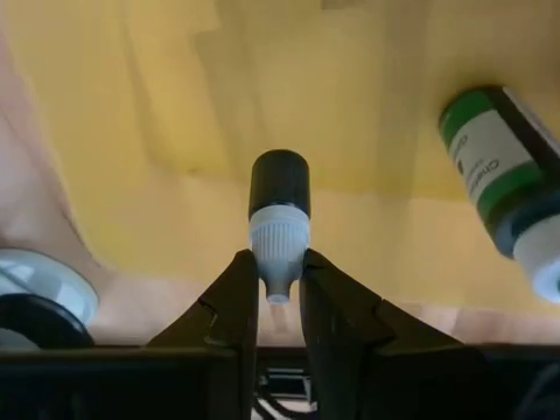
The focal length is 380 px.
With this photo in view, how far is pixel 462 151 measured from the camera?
0.16 m

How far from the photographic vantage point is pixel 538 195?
0.406 ft

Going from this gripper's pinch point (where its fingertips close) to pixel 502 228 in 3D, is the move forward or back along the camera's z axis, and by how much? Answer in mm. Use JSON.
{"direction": "forward", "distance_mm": 19}

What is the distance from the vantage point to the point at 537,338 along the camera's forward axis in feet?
1.03

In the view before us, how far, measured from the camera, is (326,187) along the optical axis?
222 millimetres

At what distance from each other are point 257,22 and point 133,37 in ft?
0.19

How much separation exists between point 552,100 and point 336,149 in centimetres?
9.8

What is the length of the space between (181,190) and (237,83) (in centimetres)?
7.9

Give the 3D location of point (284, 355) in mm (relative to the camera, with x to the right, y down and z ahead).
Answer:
(3, 131, 345)

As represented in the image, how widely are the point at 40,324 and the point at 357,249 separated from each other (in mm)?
217

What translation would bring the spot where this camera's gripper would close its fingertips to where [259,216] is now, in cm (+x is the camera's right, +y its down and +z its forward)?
(-0.7, -1.6, -0.3)

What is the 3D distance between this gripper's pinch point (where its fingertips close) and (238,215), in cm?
13.4

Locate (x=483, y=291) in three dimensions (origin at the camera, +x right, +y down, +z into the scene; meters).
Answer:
(0.141, 0.057, 0.277)

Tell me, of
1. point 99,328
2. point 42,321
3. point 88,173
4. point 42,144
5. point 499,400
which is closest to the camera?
point 499,400

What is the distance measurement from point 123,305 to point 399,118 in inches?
10.45

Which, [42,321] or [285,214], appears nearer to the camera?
[285,214]

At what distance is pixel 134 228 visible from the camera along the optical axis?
0.650 feet

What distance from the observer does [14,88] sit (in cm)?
18.6

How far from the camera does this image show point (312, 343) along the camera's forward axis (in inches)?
3.75

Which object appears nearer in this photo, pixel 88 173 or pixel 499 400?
pixel 499 400

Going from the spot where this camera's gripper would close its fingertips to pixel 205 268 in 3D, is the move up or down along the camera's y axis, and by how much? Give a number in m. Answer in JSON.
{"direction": "down", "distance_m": 0.026}

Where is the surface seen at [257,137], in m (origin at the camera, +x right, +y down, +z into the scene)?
(-0.012, -0.039, 0.201)

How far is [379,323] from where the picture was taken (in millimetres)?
68

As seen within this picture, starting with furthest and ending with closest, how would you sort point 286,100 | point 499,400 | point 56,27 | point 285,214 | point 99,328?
point 99,328
point 286,100
point 56,27
point 285,214
point 499,400

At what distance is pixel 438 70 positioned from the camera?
0.572ft

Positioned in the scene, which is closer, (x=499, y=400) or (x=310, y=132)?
(x=499, y=400)

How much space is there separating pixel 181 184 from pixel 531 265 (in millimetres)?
174
